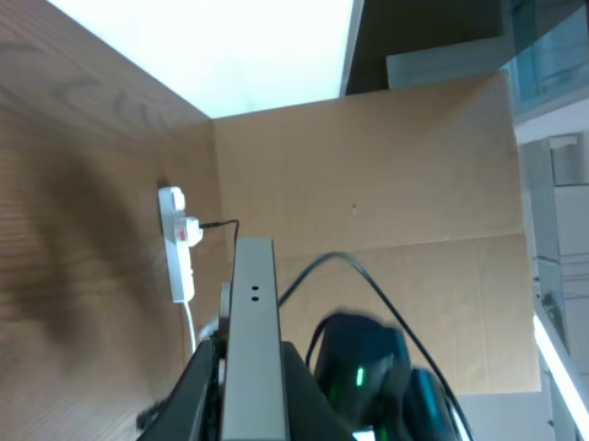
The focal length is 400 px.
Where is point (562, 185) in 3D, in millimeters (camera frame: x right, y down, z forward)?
(2056, -269, 3238)

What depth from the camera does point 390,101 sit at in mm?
1064

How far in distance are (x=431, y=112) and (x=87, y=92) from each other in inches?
33.08

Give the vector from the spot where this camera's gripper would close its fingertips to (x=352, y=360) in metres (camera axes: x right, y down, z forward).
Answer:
(0.052, 0.070, 0.205)

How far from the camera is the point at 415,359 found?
1.08m

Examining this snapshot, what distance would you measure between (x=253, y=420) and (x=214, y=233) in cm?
96.0

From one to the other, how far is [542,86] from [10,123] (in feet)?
11.25

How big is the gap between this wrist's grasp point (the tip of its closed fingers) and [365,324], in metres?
0.25

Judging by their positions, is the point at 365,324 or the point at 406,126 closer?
the point at 365,324

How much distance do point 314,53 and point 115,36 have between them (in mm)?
350

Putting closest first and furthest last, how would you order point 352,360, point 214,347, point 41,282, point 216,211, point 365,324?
point 214,347 < point 352,360 < point 365,324 < point 41,282 < point 216,211

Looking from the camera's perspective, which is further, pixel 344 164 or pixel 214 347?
pixel 344 164

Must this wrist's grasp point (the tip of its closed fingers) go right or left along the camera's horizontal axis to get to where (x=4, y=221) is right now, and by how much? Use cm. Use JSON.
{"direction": "left", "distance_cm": 25.0}

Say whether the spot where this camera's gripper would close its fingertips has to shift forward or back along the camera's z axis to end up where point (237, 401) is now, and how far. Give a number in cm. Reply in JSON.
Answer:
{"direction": "back", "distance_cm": 2.4}

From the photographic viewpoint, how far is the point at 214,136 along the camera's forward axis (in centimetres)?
110.3

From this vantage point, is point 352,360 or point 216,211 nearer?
point 352,360

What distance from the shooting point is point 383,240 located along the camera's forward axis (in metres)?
1.08

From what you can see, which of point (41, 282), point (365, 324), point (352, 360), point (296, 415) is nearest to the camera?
point (296, 415)

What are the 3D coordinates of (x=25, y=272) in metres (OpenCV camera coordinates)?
(-0.253, 0.049, 0.351)

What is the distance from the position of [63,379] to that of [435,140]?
967mm

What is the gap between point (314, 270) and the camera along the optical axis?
3.599 ft

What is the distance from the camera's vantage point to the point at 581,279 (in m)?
3.24

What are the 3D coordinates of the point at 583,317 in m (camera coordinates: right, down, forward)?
(2.211, 0.751, 3.241)

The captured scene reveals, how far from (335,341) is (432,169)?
0.84 m

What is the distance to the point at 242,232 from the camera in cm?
110.2

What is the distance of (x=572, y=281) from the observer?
3.25m

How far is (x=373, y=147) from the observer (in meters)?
1.07
